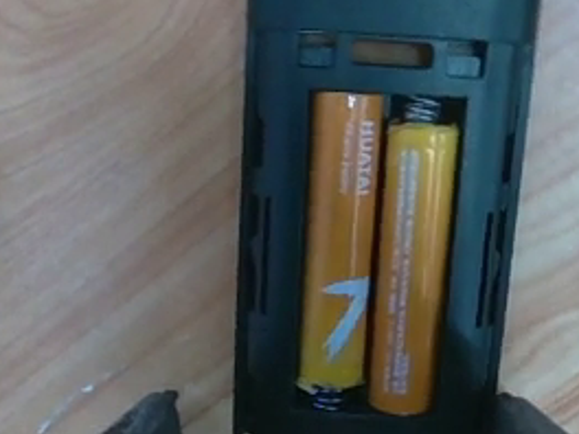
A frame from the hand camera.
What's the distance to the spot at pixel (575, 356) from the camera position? approx. 147 millimeters
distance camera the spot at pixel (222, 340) approx. 149 millimeters
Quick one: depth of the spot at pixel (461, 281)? approx. 137 millimeters
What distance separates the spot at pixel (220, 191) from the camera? approx. 145 millimeters
